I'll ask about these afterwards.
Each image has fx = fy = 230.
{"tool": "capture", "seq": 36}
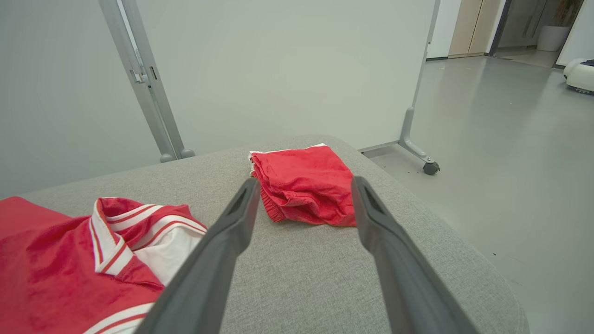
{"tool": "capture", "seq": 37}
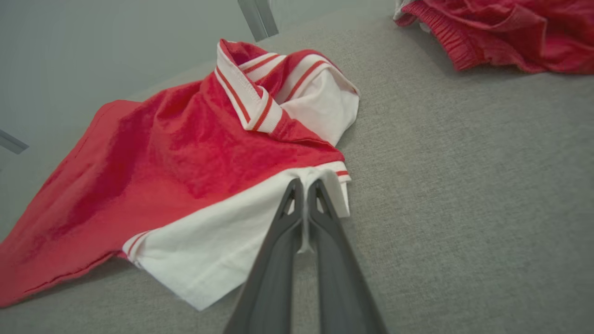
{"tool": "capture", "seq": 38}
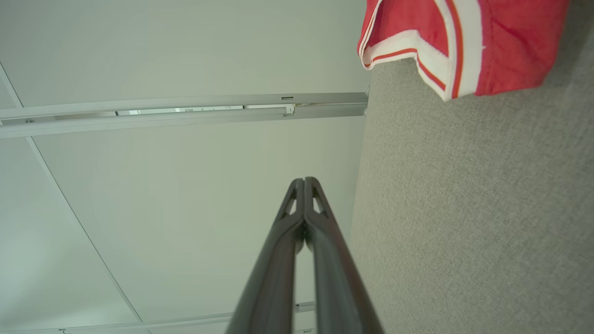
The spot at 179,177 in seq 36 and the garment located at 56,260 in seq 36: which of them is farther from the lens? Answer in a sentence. The spot at 179,177 in seq 36 is the farther one.
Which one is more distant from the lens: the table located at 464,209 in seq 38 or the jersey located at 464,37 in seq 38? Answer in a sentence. The table is the farther one.
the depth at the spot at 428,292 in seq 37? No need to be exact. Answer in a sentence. The camera is 12 cm from the spot at 428,292 in seq 37.
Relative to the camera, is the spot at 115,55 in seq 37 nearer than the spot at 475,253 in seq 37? Nope
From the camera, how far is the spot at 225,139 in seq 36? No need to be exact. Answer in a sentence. Its depth is about 75 cm.
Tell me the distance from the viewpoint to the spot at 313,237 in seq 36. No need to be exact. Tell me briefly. Roughly 28 cm from the viewpoint.
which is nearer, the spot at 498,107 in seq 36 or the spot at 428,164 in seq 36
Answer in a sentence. It's the spot at 428,164 in seq 36.
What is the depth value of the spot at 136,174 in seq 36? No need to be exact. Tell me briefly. 40 cm from the camera.
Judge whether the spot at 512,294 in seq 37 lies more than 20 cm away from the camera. Nope
